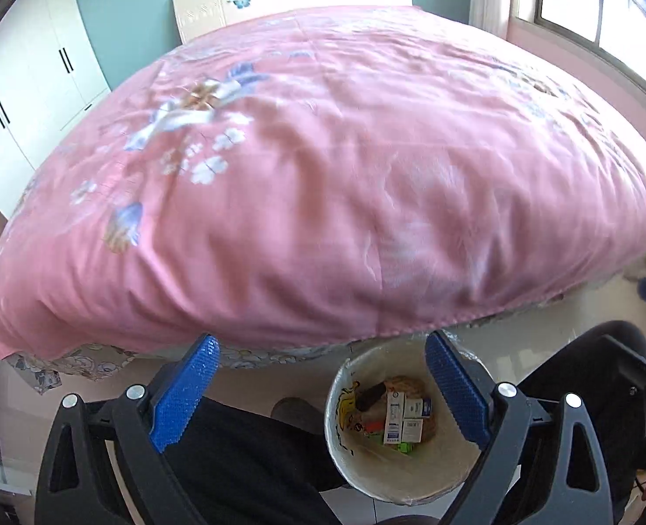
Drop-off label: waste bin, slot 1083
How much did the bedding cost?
Can't tell from the photo.

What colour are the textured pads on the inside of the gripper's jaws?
The textured pads are blue.

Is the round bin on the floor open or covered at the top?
Open at the top.

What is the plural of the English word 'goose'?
The plural of 'goose' is 'geese'.

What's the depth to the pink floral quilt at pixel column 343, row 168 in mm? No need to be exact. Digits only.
184

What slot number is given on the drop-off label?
Slot 1083.

